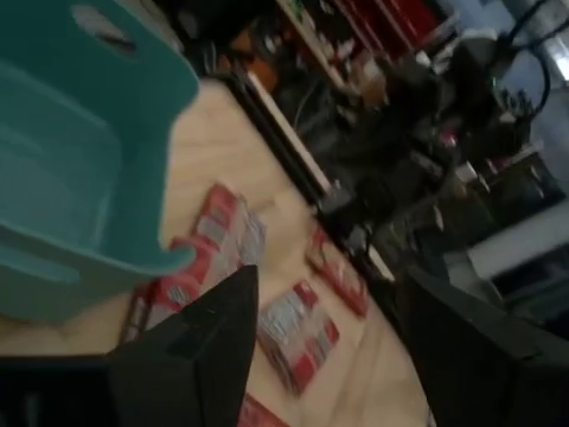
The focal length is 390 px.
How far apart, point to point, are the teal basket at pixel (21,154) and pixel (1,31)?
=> Roughly 0.113 meters.
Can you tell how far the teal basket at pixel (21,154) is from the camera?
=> Roughly 0.328 meters.
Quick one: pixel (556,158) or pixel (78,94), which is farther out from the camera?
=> Pixel (556,158).
